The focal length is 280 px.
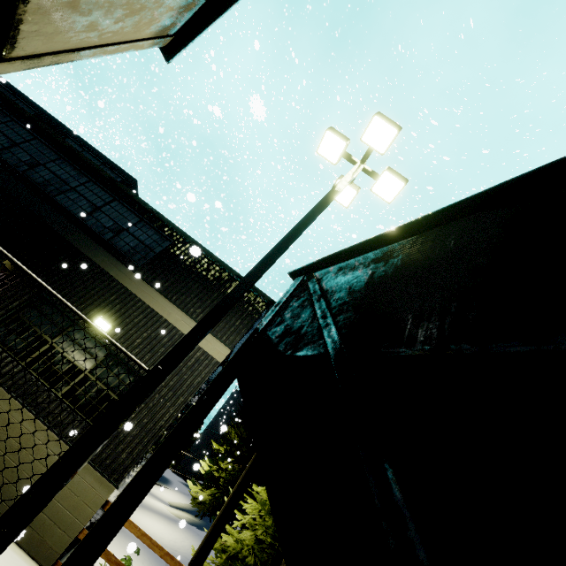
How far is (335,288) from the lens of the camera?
207cm

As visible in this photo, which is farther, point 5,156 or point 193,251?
point 5,156

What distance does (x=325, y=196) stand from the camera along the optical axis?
241 inches

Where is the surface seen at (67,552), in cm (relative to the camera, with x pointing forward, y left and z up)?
(622, 473, -592)

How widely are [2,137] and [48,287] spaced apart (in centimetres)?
1146

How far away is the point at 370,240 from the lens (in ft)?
7.01

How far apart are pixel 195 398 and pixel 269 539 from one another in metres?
4.02

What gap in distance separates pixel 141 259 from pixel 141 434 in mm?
5204

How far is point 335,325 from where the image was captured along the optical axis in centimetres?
165

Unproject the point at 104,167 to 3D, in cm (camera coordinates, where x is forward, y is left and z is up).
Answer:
(1451, 914, 592)

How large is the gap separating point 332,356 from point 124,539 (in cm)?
1290

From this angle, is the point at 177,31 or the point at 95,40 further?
the point at 177,31

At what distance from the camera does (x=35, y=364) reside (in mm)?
7004

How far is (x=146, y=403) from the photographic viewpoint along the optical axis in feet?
23.5

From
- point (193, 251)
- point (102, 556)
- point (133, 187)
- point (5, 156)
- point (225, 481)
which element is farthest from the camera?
point (225, 481)

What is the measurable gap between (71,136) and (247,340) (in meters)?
18.2

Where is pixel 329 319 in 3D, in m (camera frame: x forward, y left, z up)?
(1.72, -0.28, -0.22)

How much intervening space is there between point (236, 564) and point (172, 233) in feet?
31.9

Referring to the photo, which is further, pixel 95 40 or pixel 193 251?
pixel 193 251

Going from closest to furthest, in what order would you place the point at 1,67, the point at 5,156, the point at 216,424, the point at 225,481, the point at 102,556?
1. the point at 1,67
2. the point at 102,556
3. the point at 5,156
4. the point at 225,481
5. the point at 216,424

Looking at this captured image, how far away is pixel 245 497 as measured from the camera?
9.48 metres

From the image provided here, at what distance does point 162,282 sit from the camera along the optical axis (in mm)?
8945

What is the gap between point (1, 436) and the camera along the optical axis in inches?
239
